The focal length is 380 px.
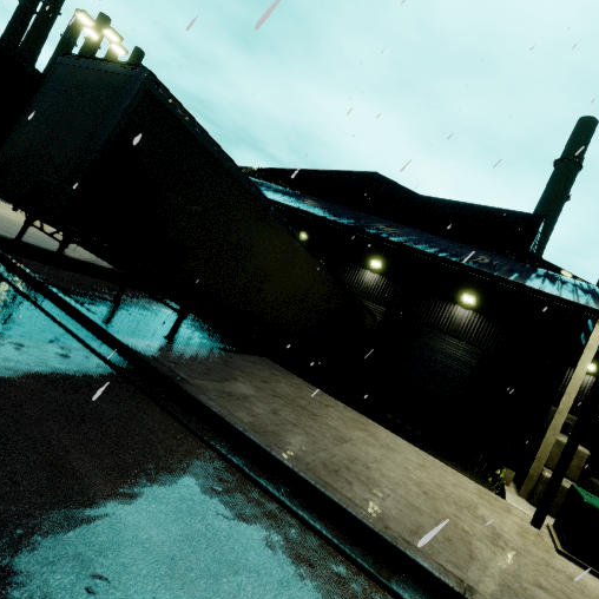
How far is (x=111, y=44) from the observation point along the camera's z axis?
65.3 ft

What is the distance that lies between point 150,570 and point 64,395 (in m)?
2.86

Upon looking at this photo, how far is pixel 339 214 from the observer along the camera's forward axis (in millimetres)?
17261

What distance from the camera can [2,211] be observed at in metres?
17.4

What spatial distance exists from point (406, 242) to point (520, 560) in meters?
10.3

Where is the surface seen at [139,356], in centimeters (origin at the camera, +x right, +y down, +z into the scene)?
(-277, 100, 686)

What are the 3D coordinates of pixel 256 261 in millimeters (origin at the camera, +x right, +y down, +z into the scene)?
(-1067, -996, 9886)

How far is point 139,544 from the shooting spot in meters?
3.22

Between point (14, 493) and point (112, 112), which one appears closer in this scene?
point (14, 493)

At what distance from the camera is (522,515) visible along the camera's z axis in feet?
25.1

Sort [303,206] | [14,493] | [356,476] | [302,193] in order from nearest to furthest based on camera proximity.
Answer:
[14,493], [356,476], [303,206], [302,193]

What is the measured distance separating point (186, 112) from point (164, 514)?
630cm

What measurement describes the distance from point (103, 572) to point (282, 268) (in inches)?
339

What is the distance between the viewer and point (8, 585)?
8.21ft

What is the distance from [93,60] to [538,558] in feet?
36.7

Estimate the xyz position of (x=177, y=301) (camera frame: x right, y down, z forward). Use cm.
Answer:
(-644, 9, 2080)

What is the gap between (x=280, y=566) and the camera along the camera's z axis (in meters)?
3.63

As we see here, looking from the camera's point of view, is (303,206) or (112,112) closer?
(112,112)

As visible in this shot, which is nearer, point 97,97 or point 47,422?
point 47,422

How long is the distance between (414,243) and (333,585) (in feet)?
39.6

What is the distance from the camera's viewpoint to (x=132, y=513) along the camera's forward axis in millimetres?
3526

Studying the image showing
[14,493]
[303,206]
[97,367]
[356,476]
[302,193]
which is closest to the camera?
[14,493]

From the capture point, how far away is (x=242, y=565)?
11.3 feet
